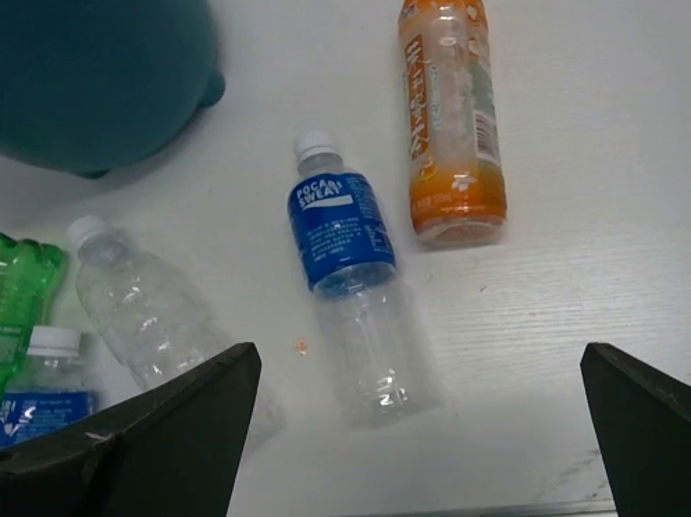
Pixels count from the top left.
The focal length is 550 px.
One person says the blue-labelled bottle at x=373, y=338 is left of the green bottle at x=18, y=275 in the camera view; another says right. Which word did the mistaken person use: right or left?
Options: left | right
left
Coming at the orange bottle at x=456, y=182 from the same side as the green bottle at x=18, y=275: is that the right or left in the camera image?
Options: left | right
left
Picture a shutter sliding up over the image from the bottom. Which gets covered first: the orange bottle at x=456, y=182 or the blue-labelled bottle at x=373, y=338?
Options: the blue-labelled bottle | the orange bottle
the blue-labelled bottle
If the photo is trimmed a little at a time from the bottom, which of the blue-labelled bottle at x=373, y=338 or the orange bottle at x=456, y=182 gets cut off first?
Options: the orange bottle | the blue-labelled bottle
the blue-labelled bottle
